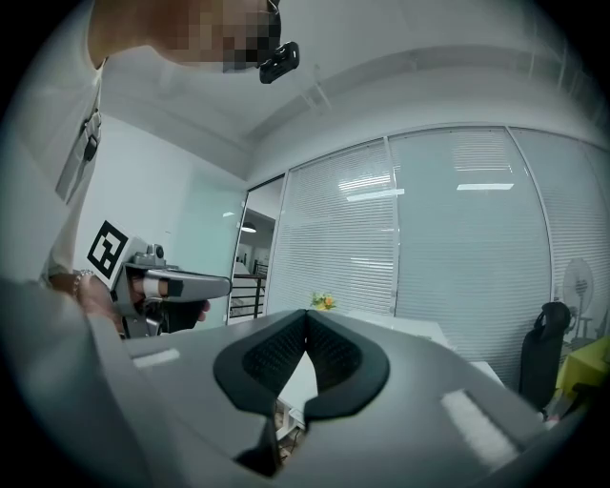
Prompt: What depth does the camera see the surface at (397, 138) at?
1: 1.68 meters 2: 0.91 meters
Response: 2: 0.91 meters

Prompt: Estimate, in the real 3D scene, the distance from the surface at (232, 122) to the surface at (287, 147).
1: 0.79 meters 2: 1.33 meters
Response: 2: 1.33 meters

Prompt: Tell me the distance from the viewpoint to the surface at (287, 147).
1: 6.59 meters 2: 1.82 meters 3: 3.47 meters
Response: 2: 1.82 meters

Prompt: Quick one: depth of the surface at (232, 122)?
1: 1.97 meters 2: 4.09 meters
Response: 1: 1.97 meters

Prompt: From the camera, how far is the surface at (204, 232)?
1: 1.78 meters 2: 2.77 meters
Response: 1: 1.78 meters

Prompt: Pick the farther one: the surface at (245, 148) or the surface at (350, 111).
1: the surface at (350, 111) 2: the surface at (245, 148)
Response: 2: the surface at (245, 148)

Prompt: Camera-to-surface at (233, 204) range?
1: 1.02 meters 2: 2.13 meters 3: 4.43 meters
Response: 2: 2.13 meters

